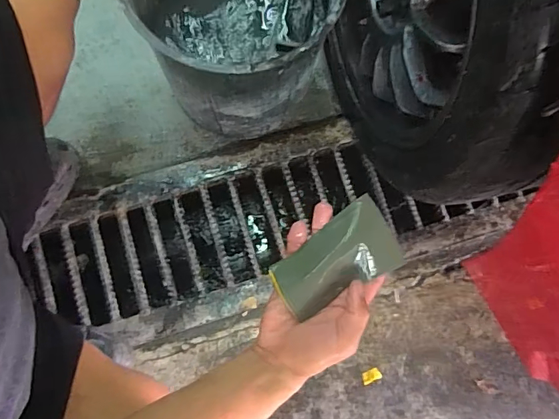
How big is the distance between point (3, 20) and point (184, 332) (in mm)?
524

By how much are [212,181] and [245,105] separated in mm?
192

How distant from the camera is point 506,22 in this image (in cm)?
36.4

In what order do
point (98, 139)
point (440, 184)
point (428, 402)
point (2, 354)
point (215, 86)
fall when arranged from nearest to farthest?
1. point (2, 354)
2. point (440, 184)
3. point (215, 86)
4. point (428, 402)
5. point (98, 139)

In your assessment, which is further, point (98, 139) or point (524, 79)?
point (98, 139)

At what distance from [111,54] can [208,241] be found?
407mm

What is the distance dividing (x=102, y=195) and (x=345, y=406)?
0.556 meters

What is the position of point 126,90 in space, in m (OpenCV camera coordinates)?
(-0.288, -0.224, 0.848)

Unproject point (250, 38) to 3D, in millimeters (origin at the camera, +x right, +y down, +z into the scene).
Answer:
(-46, -272, 719)

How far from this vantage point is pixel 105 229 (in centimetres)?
107.1

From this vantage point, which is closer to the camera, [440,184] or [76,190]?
[440,184]

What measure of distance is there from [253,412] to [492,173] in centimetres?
33.7

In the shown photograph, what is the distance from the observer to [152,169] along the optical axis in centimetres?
83.0

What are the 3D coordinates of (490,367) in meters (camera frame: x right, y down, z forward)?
(0.355, 0.266, 0.761)

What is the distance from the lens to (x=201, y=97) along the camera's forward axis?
68.8cm

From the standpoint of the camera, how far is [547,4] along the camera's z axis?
337 mm

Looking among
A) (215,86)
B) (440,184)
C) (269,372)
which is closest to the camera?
(269,372)

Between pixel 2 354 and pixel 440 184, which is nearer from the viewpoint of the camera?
pixel 2 354

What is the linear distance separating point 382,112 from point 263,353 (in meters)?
0.437

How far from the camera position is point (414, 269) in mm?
818

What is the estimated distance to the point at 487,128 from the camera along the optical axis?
0.426 m

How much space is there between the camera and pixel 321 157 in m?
0.960

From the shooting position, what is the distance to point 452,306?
0.793m
